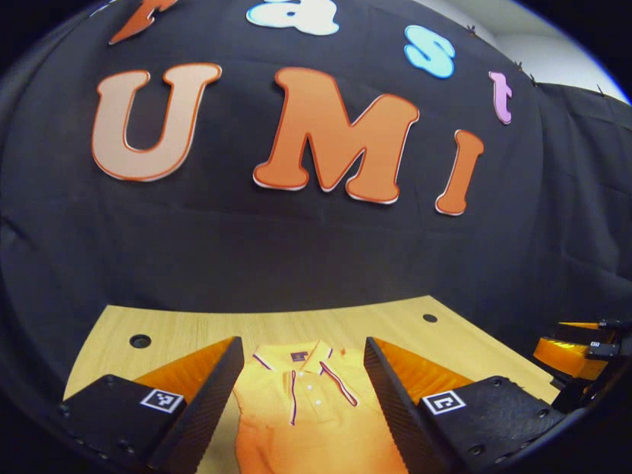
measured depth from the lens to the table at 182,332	50.9 centimeters
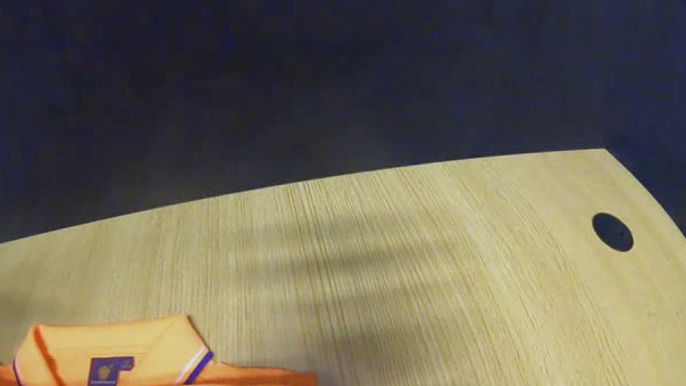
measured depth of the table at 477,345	21.9 centimeters
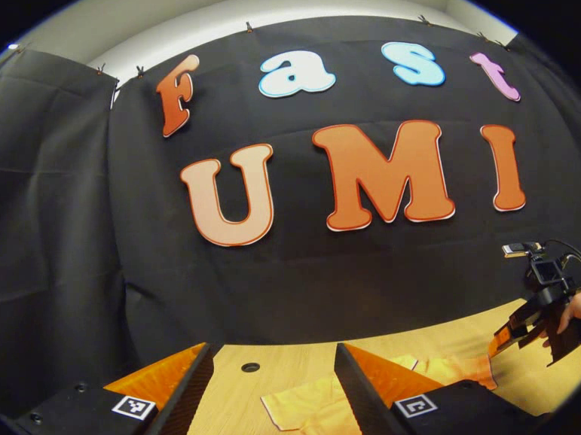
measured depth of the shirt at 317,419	31.8 centimeters
